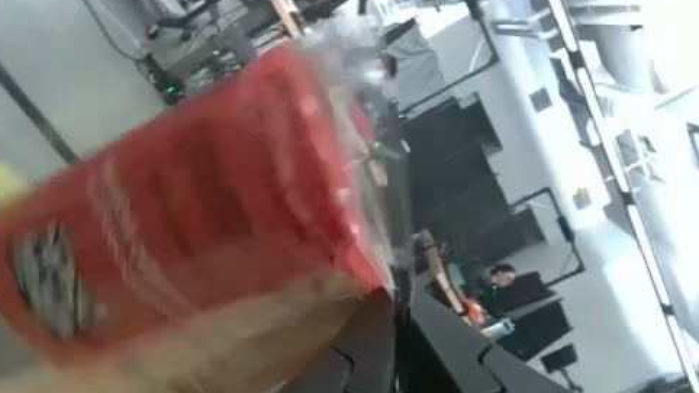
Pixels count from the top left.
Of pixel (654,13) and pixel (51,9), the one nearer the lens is pixel (51,9).
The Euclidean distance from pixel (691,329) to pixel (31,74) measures 451 cm.
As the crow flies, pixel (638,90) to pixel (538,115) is 71 cm.
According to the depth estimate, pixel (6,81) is 161 cm from the camera.
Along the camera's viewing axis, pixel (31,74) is 173 cm out.
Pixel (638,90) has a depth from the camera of 343 cm.
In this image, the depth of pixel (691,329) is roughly 356 cm.
